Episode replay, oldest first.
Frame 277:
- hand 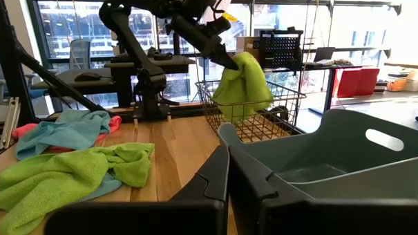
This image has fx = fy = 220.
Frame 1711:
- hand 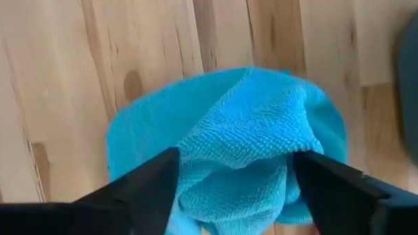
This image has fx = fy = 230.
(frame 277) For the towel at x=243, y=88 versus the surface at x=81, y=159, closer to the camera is the surface at x=81, y=159.
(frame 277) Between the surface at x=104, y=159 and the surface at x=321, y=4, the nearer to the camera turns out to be the surface at x=104, y=159.
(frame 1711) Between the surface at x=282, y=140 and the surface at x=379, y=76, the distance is 0.148 metres.
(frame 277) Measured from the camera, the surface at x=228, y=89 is 0.619 metres away.
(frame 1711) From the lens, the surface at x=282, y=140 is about 0.097 metres away.
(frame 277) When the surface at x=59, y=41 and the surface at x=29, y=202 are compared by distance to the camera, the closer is the surface at x=29, y=202.
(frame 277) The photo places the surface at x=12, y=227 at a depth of 0.292 metres.
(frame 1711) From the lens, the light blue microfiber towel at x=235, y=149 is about 0.099 metres away.
